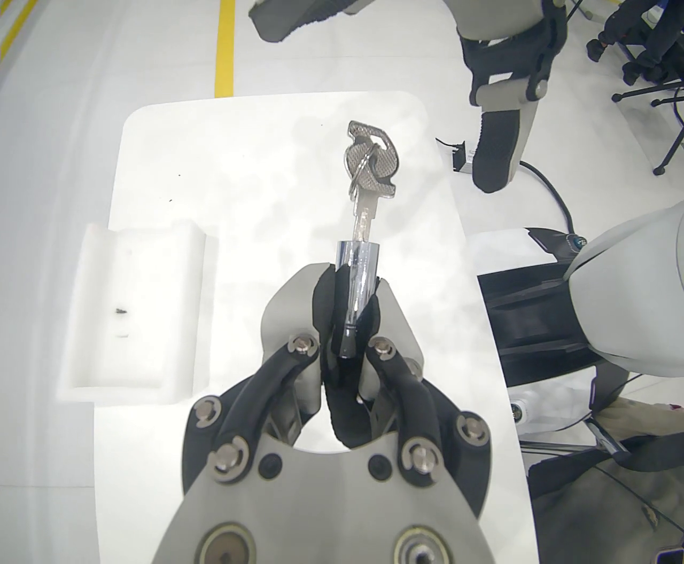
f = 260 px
[INFO] shallower of pixel (x=461, y=452) and pixel (x=485, y=24): Pixel (x=461, y=452)
[INFO] closer to viewer the lock at (x=364, y=265) vs pixel (x=202, y=47): The lock at (x=364, y=265)
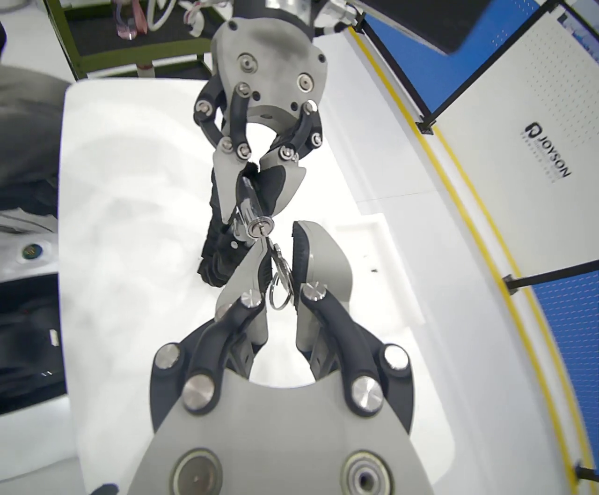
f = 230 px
[INFO] shallower of the keyhole at (x=260, y=228) and pixel (x=184, y=381): Pixel (x=184, y=381)
[INFO] closer to viewer pixel (x=338, y=186) vs pixel (x=463, y=425): Pixel (x=338, y=186)
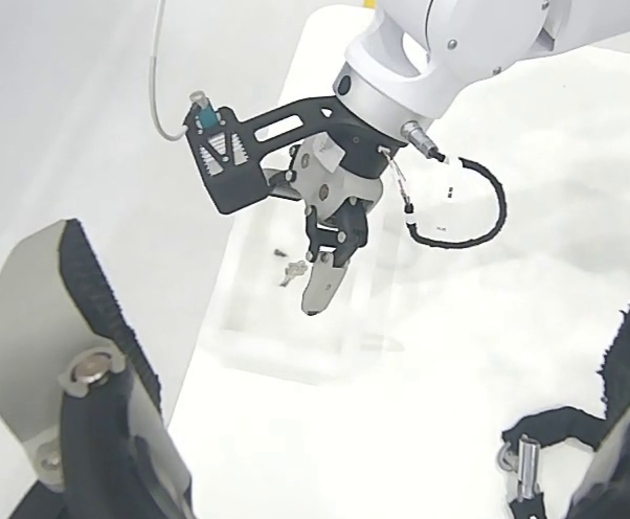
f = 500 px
[INFO] shallower of pixel (x=49, y=103) and the key at (x=291, y=273): The key at (x=291, y=273)
[INFO] closer to viewer pixel (x=626, y=490) vs pixel (x=473, y=277): Pixel (x=626, y=490)
